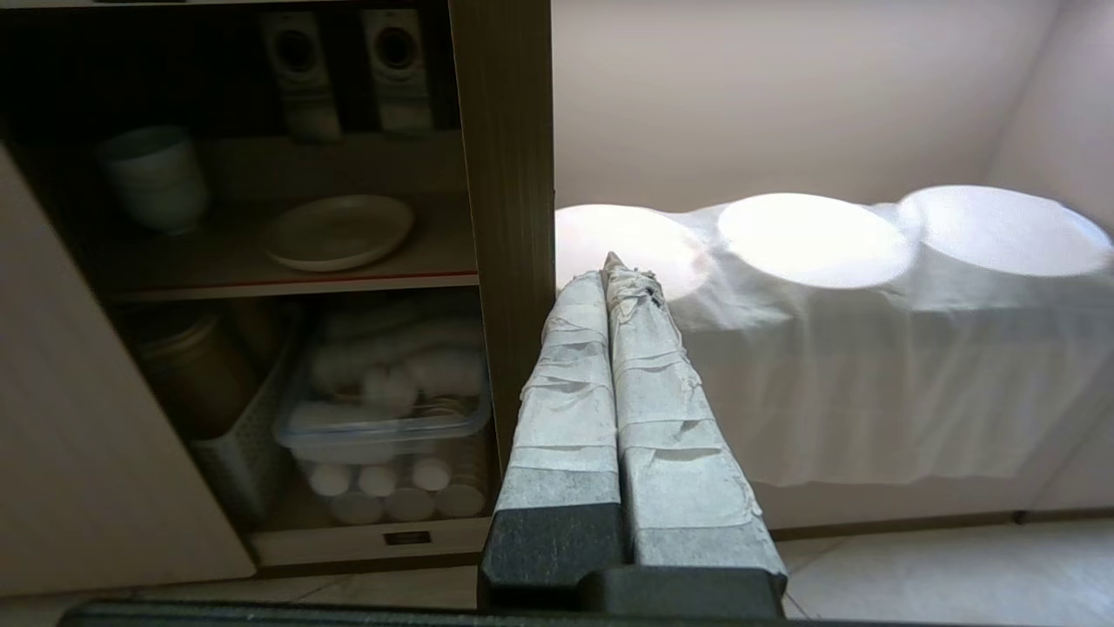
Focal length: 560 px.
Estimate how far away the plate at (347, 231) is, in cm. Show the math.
Physical size ≈ 19.9 cm
Edge pixels: (262, 247), (414, 219)
Size in the image = √((414 - 262)² + (247 - 219)²) = 155 px
Distance from the camera = focal length · physical size / size in the image = 560 · 19.9 / 155 = 71.9 cm
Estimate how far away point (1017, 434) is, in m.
0.787
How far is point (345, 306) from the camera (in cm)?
99.8
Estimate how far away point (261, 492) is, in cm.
87.9
